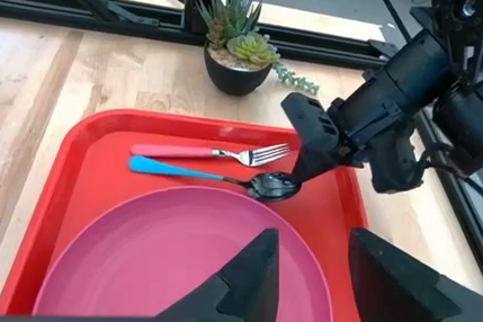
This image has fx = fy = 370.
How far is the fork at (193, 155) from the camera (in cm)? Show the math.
True size ≈ 17.6 cm
Opposite edges: (142, 155), (284, 155)
Apparent size = 284 - 142 = 142 px
Distance from the camera = focal length * true size / apparent size = 370 * 17.6 / 142 = 45.9 cm
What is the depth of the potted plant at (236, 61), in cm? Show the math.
True size ≈ 9.8 cm
Opposite edges: (210, 79), (268, 40)
Apparent size = sqrt((268 - 210)^2 + (79 - 40)^2) = 70 px
Distance from the camera = focal length * true size / apparent size = 370 * 9.8 / 70 = 51.8 cm
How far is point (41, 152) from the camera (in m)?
0.405
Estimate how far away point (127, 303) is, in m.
0.322
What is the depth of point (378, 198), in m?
0.483
